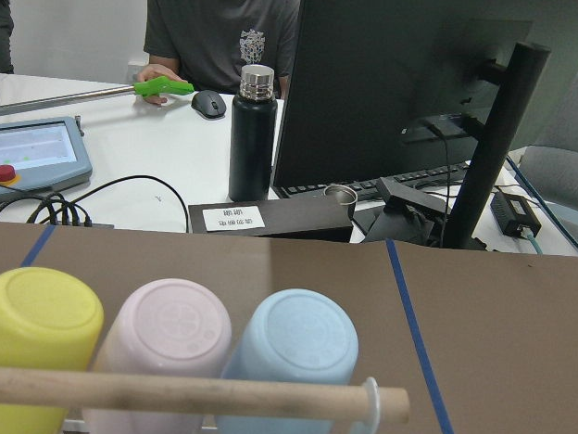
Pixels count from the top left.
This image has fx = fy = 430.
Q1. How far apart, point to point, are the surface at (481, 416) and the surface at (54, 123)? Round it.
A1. 84 cm

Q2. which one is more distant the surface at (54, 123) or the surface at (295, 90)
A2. the surface at (54, 123)

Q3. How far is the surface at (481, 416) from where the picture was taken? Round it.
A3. 36 cm

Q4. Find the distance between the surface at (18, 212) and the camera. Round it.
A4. 65 cm

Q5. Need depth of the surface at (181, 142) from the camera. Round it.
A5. 89 cm

